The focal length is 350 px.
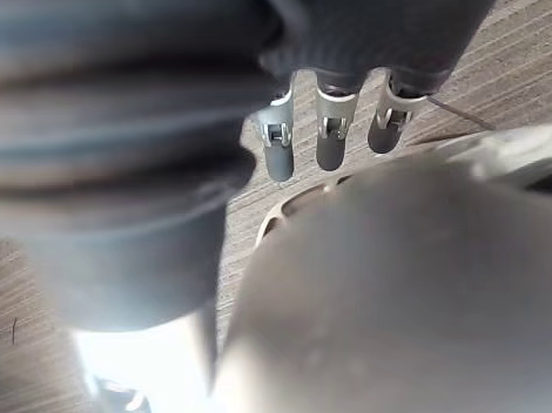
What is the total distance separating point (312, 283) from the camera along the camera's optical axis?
12.0 cm

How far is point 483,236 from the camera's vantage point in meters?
0.121

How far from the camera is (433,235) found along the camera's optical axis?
0.126 meters

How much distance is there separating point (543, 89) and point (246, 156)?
592mm

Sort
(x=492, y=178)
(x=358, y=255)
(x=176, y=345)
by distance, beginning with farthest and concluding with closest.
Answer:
(x=492, y=178), (x=358, y=255), (x=176, y=345)

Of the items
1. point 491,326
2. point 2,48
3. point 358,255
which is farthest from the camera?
point 358,255

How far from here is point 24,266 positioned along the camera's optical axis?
0.884 meters

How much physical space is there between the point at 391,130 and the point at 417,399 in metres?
0.134

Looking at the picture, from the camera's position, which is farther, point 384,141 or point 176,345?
point 384,141

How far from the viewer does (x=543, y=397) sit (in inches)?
2.97

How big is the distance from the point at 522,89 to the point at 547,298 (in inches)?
20.59

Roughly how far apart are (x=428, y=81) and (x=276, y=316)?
0.081 m

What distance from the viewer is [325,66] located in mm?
78

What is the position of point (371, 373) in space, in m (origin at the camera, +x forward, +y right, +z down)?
(0.088, 0.025, 0.044)

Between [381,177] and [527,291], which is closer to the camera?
[527,291]

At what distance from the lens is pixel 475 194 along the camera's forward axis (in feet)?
0.462

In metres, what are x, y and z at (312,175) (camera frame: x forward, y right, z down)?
(0.633, 0.066, -0.054)

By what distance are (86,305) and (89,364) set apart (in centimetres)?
4.1

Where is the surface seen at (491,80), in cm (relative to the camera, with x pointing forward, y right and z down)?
(51.8, 30.8, -17.9)

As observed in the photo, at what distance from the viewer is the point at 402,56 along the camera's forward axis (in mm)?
81

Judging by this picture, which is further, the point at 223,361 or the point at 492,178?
the point at 492,178

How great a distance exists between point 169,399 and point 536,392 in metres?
0.087

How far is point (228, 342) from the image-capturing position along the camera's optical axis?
0.117 meters
